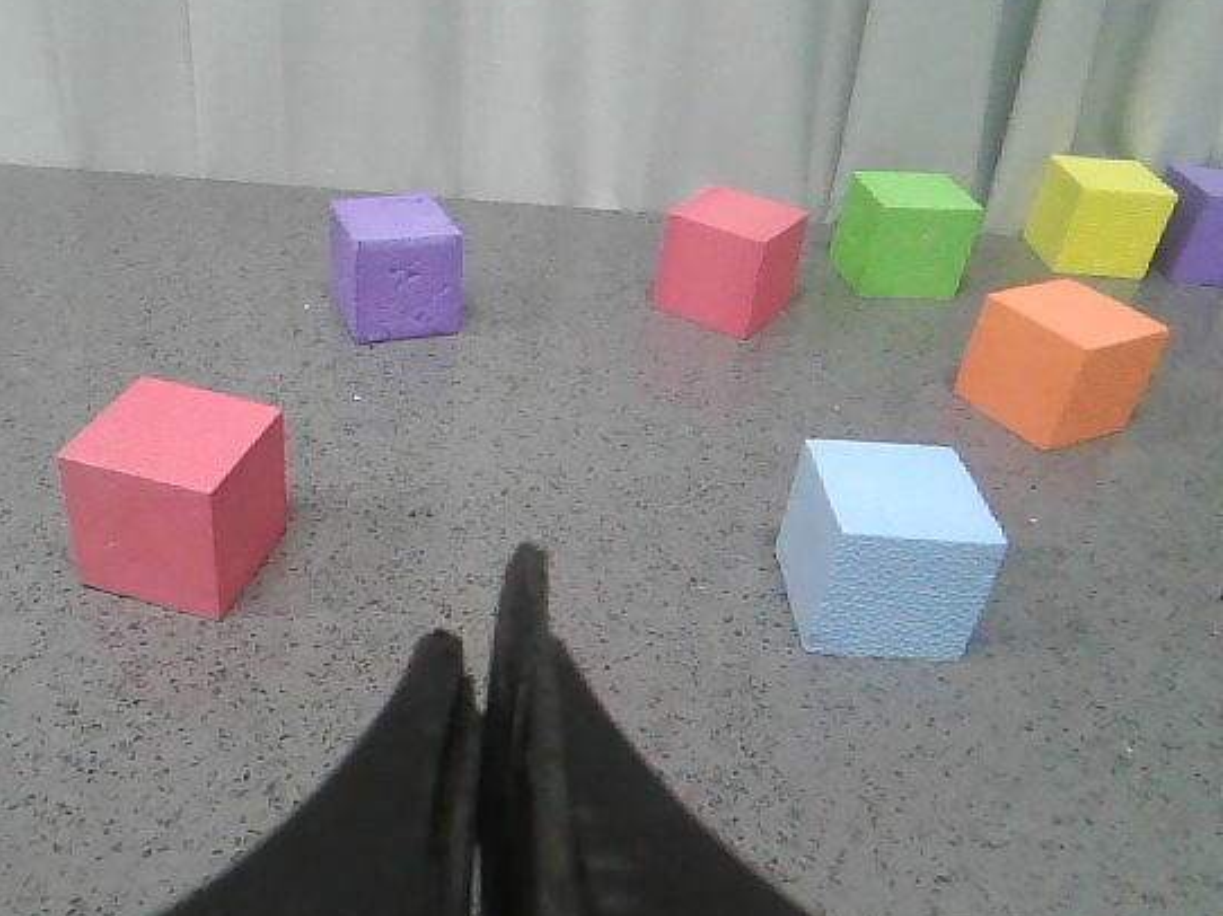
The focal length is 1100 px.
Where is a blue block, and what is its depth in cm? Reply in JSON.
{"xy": [890, 544], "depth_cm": 39.4}
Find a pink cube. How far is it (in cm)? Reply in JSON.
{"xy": [172, 479], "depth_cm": 38.9}
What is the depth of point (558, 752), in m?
0.091
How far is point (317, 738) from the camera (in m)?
0.376
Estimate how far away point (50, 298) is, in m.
0.621
